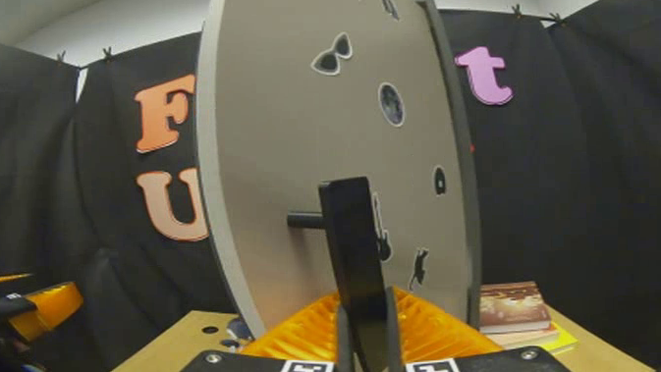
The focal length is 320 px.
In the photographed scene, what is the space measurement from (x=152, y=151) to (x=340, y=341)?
1146 millimetres

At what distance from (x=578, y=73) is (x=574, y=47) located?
14.1 cm

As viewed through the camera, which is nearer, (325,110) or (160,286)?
(325,110)

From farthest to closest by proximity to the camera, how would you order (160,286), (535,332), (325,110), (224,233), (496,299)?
(160,286) → (496,299) → (535,332) → (325,110) → (224,233)

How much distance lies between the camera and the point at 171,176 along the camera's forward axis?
1.01 m

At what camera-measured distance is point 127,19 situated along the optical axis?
5.316ft

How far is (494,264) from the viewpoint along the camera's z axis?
102.9cm

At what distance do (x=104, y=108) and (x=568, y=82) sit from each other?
194.9 centimetres

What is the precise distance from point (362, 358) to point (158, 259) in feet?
3.86

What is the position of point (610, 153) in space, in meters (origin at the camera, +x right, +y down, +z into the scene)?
(1.088, -0.131, 0.861)

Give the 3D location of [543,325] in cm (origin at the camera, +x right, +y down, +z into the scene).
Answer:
(58.8, 46.8, 66.1)

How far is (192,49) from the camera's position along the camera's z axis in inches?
39.93

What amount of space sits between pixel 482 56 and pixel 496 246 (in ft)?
2.78

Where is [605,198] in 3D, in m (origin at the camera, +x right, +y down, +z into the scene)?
(1.092, 0.077, 0.901)

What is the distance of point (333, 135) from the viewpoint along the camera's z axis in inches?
6.34

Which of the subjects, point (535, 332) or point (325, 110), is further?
point (535, 332)

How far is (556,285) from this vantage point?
98.4 centimetres

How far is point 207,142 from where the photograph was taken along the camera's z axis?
10.5cm

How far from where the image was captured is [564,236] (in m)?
0.98

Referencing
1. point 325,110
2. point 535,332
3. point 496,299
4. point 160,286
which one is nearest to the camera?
point 325,110

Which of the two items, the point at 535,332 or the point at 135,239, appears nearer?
the point at 535,332

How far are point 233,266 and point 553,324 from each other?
0.97 meters

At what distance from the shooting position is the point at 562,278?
97.9 centimetres
